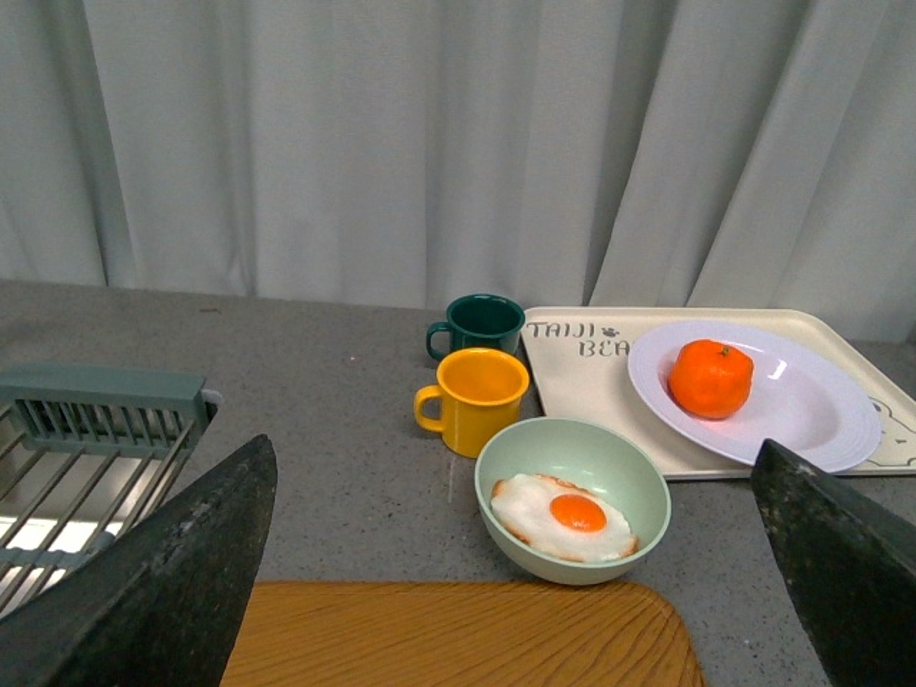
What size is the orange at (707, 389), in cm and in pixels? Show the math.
Real span ≈ 7.2 cm
Edges: (699, 416), (723, 344)
Apparent span = √((723 - 699)² + (416 - 344)²) = 76 px
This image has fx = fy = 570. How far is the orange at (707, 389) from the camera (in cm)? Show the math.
Distance = focal length × real span / apparent span = 570 × 7.2 / 76 = 54.0 cm
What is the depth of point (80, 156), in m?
0.63
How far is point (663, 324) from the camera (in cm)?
63.1
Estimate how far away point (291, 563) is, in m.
0.40
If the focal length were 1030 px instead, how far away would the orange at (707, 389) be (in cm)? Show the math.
Distance = focal length × real span / apparent span = 1030 × 7.2 / 76 = 97.6 cm
